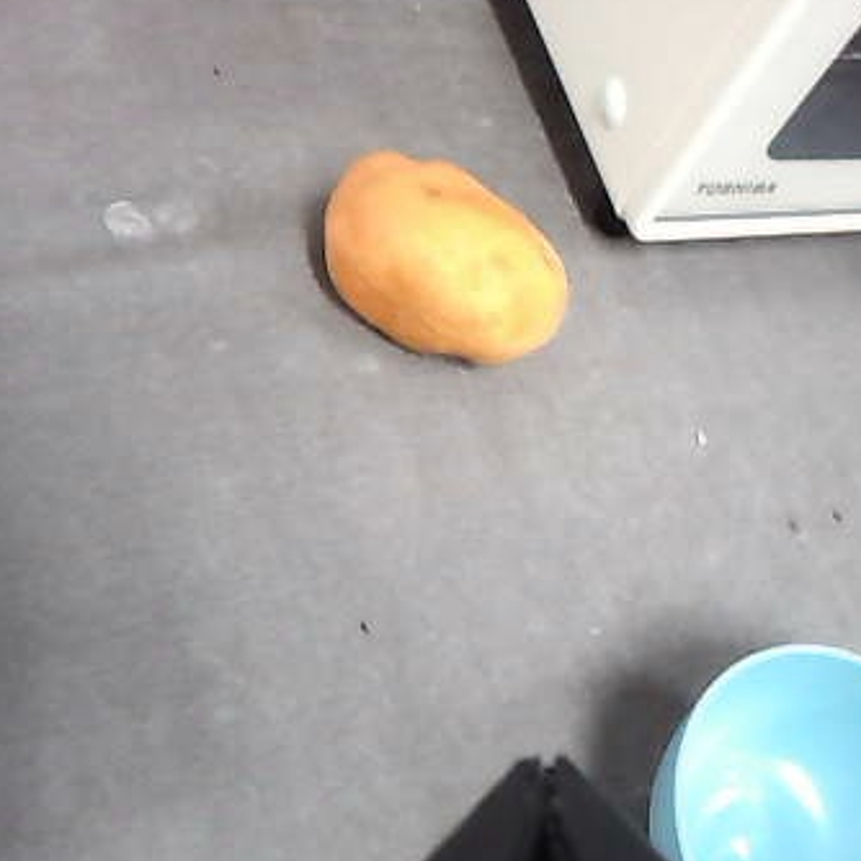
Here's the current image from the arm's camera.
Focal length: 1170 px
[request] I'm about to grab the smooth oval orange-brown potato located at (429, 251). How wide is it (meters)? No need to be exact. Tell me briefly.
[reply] Probably around 0.06 meters.
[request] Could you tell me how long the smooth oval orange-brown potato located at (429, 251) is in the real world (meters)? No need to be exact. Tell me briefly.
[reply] I'd put the smooth oval orange-brown potato located at (429, 251) at 0.09 meters.
